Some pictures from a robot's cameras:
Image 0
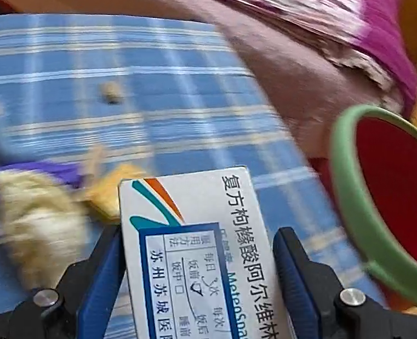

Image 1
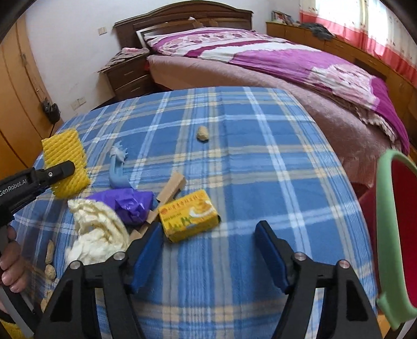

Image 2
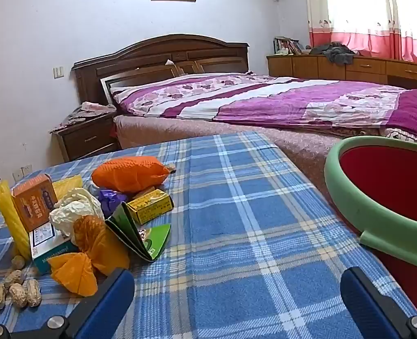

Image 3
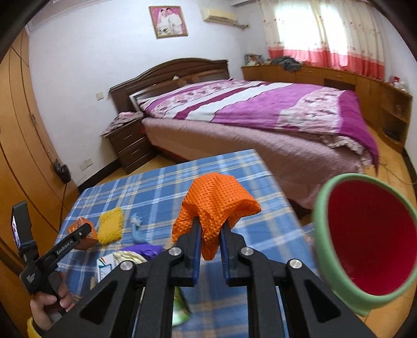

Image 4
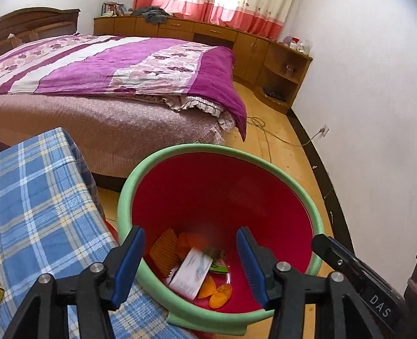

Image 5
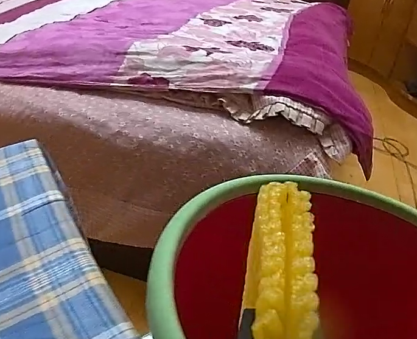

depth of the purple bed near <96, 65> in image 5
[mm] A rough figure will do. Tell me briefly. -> Around 732 millimetres.
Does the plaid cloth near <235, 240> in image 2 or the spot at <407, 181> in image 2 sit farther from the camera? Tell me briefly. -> the spot at <407, 181> in image 2
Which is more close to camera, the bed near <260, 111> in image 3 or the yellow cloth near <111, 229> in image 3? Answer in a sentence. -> The yellow cloth is closer to the camera.
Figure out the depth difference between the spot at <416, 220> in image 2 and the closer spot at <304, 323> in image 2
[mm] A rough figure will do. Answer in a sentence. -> Depth difference is 173 millimetres.
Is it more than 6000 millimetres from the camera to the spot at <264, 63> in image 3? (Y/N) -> N.
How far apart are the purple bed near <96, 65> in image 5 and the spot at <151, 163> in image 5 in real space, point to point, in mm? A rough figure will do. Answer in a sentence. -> It's about 255 millimetres.
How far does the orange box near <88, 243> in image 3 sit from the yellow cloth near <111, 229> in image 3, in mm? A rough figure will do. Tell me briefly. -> Roughly 57 millimetres in a straight line.
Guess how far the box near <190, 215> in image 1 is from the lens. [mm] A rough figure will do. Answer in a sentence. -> It's roughly 117 millimetres from the lens.
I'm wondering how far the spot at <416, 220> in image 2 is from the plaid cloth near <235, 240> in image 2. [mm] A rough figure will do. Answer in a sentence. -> That's roughly 321 millimetres.
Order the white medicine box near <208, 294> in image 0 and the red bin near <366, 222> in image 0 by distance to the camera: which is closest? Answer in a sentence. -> Pretty sure it's the white medicine box.
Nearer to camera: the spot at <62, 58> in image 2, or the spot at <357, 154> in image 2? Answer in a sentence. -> The spot at <357, 154> in image 2 is the nearer one.
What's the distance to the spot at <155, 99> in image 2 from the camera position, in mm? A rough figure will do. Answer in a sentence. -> The depth is 1797 millimetres.
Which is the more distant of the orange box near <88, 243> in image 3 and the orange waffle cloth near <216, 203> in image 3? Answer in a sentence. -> I think the orange box.
